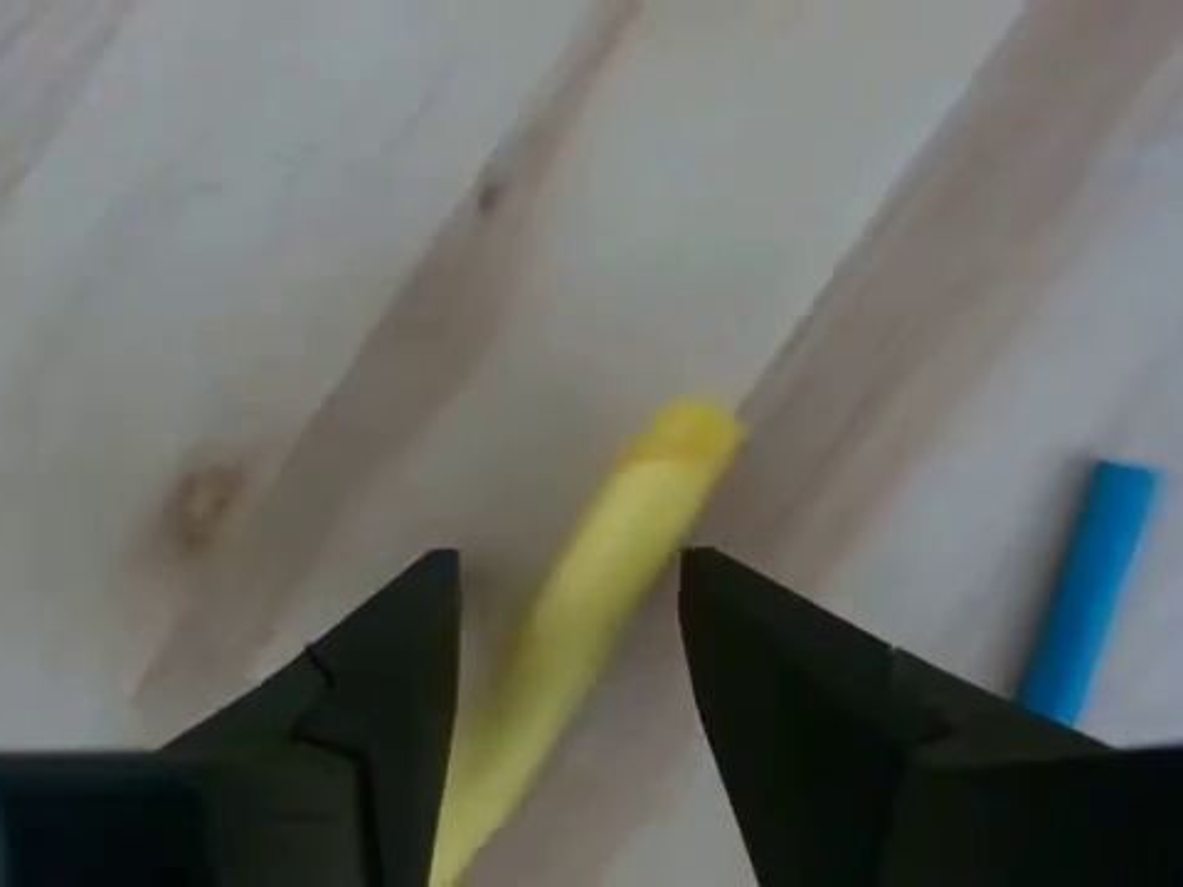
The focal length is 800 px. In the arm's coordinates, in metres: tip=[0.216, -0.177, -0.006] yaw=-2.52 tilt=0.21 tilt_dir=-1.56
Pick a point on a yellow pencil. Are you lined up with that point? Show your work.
Yellow pencil: pixel (602, 592)
Spot straight below the gripper: (575, 585)
Error right in the picture ≈ 0.004 m
Error up in the picture ≈ 0.000 m
Picture right, in the arm's axes = (cos(yaw), sin(yaw)) = (cos(-2.52), sin(-2.52)) = (-0.813, -0.582)
Picture up, in the arm's axes = (-sin(yaw), cos(yaw)) = (0.582, -0.813)
Move = error right * picture right + error up * picture up = 0.004 * (-0.813, -0.582) + 0.000 * (0.582, -0.813) = (-0.003, -0.002) m
Target = tip + move = (0.216, -0.177) + (-0.003, -0.002) = (0.213, -0.179) m
Length of the move = sqrt((-0.003)^2 + (-0.002)^2) = 0.004 m
Lined up (within 0.02 m)? 0.004 < 0.02, so yes
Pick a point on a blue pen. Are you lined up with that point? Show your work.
Blue pen: pixel (1088, 587)
Spot straight below the gripper: (575, 585)
Error right in the picture ≈ 0.082 m
Error up in the picture ≈ -0.004 m
Picture right, in the arm's axes = (cos(yaw), sin(yaw)) = (cos(-2.52), sin(-2.52)) = (-0.813, -0.582)
Picture up, in the arm's axes = (-sin(yaw), cos(yaw)) = (0.582, -0.813)
Move = error right * picture right + error up * picture up = 0.082 * (-0.813, -0.582) + (-0.004) * (0.582, -0.813) = (-0.069, -0.044) m
Target = tip + move = (0.216, -0.177) + (-0.069, -0.044) = (0.147, -0.221) m
Length of the move = sqrt((-0.069)^2 + (-0.044)^2) = 0.082 m
Lined up (within 0.02 m)? 0.082 >= 0.02, so no
